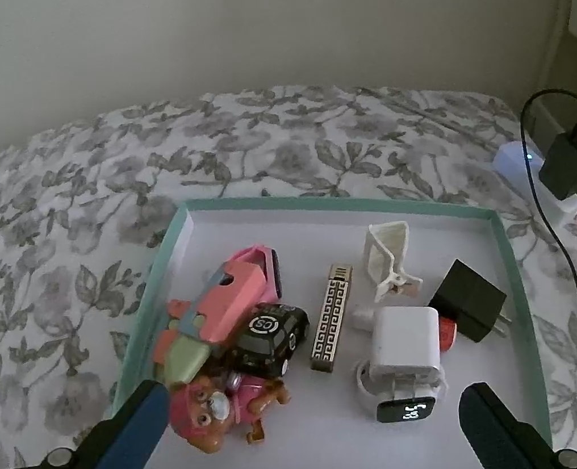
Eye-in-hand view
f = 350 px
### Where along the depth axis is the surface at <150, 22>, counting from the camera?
About 47.5 centimetres.

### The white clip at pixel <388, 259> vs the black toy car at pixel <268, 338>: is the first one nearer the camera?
No.

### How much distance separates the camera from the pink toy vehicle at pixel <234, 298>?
I'd estimate 22.8 centimetres.

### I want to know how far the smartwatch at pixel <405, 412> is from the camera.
The camera is 18.7 centimetres from the smartwatch at pixel <405, 412>.

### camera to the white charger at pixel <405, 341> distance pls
Maybe 19.0 centimetres.

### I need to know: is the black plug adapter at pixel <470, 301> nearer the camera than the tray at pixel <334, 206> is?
Yes.

